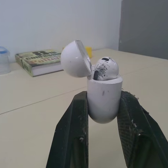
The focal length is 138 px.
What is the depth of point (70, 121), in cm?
6.5
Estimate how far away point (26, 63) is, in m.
0.447
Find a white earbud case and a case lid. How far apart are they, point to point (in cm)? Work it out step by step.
White earbud case: at (104, 99), depth ≈ 7.5 cm
Case lid: at (75, 58), depth ≈ 7.1 cm
Difference in the image plane ≈ 2.6 cm
Depth difference = 7.5 - 7.1 = 0.4 cm
Total distance = √(difference in the image plane² + depth difference²) = √(2.6² + 0.4²) = 2.6 cm
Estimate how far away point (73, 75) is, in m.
0.077
